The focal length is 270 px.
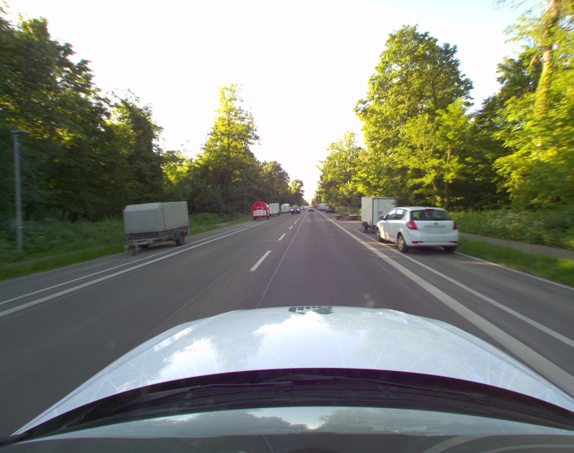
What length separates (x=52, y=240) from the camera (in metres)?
14.3

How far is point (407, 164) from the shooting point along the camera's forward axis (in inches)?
970

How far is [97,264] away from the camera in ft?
31.2

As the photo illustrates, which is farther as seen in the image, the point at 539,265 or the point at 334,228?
the point at 334,228

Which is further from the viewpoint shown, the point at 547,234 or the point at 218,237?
the point at 218,237

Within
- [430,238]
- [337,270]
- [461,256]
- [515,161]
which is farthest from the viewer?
[515,161]

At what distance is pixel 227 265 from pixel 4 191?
16.8 meters

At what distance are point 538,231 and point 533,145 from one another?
824cm

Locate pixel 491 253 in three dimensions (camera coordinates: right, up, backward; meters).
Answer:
(6.29, -0.82, -7.95)

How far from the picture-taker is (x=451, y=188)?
28.4m

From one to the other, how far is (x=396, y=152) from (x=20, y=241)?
2815 cm

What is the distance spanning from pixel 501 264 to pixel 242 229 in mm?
17078

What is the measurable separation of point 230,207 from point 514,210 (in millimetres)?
36320

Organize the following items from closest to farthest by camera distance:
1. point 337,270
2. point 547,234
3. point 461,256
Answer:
point 337,270 → point 461,256 → point 547,234

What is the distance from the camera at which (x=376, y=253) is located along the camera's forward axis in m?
8.61

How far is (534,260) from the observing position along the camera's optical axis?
701 centimetres

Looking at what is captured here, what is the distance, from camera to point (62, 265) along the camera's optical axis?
31.8 feet

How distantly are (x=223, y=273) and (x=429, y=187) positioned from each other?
24745 mm

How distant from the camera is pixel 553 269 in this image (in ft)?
19.1

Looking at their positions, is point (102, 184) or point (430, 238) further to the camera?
point (102, 184)

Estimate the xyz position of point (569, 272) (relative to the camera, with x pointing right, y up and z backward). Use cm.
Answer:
(611, -98, -549)

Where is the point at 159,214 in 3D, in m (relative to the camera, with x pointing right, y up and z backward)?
(-5.23, 0.55, -11.61)

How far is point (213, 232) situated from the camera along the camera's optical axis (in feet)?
65.6
